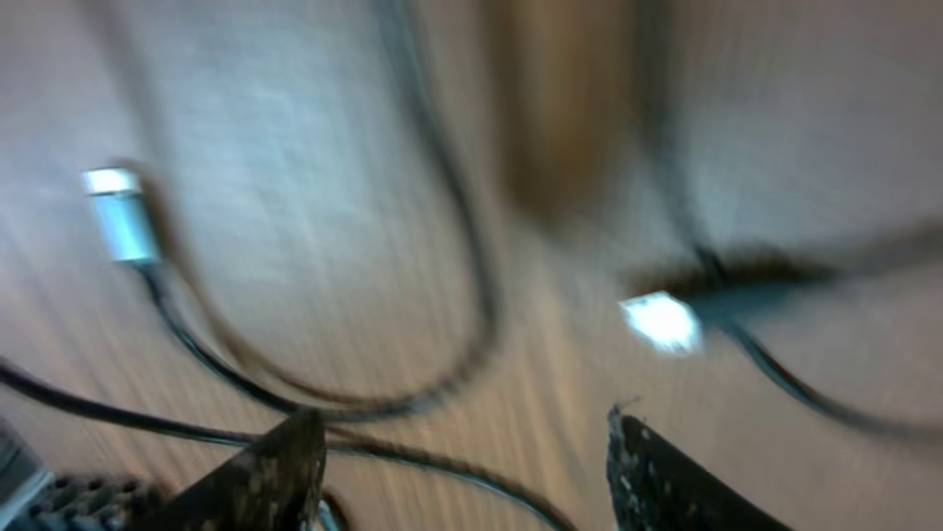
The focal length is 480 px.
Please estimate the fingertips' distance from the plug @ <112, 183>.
I estimate 0.128 m.
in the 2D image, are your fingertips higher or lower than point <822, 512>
The fingertips are higher in the 2D image.
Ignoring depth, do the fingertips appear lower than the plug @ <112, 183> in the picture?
Yes.
